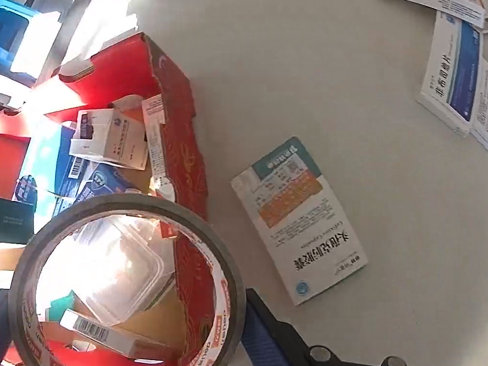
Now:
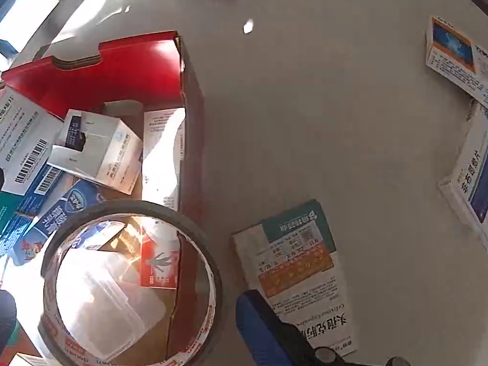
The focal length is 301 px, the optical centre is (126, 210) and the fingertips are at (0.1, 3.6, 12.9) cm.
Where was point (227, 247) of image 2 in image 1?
[227, 192]
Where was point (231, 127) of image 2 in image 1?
[215, 95]
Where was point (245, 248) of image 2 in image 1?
[242, 189]
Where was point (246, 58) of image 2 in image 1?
[220, 35]
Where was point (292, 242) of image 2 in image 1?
[281, 176]
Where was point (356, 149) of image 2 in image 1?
[324, 83]
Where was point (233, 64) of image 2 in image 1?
[211, 42]
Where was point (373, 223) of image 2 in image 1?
[352, 143]
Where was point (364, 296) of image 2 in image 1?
[359, 210]
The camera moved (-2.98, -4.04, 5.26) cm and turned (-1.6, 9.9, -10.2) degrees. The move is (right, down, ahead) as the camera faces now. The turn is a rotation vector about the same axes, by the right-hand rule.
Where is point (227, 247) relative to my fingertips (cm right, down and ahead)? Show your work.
Match in image 1: (227, 192)
Lens distortion: small
With the camera's turn undone = (227, 192) rotated by (1.6, -9.9, 10.2) degrees = (174, 197)
Shift in x = 174 - 227 = -53 px
Pixels from centre = 174 - 126 = 48 px
Depth = (focal length * move right - pixels from centre * move ahead) / shift = (301 * (-2.98) - 48 * 5.26) / (-53) = (-896.98 - 252.48) / (-53) = -1149.46 / (-53) = 21.7 cm
Right of the camera ≈ 7.6 cm
Down from the camera ≈ 2.8 cm
From the fingertips = (right, down, depth) - fingertips = (7.6, 2.8, 21.7) - (0.1, 3.6, 12.9) = (7.5, -0.8, 8.8) cm
Between the fingers? no
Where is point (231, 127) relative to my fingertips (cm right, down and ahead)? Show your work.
Match in image 1: (215, 95)
Lens distortion: large, but it has little effect on this depth
With the camera's turn undone = (215, 95) rotated by (1.6, -9.9, 10.2) degrees = (180, 103)
Shift in x = 180 - 231 = -51 px
Pixels from centre = 180 - 126 = 54 px
Depth = (focal length * move right - pixels from centre * move ahead) / shift = (301 * (-2.98) - 54 * 5.26) / (-51) = (-896.98 - 284.04) / (-51) = -1181.02 / (-51) = 23.2 cm
Right of the camera ≈ 8.7 cm
Down from the camera ≈ -6.8 cm
From the fingertips = (right, down, depth) - fingertips = (8.7, -6.8, 23.2) - (0.1, 3.6, 12.9) = (8.6, -10.4, 10.3) cm
Between the fingers? no
